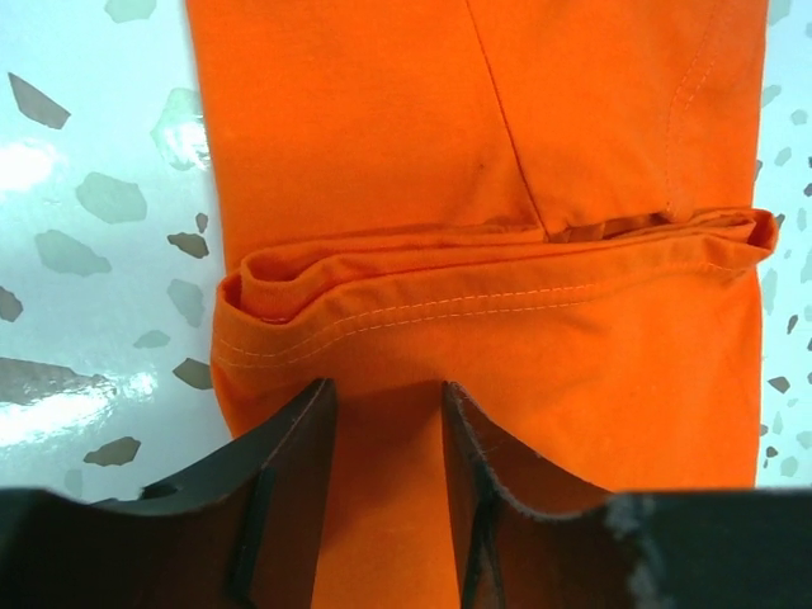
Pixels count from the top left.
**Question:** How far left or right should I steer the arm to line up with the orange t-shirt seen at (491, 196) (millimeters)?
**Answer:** right by 32 millimetres

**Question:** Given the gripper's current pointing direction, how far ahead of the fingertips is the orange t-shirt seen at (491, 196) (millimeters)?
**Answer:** 46 millimetres

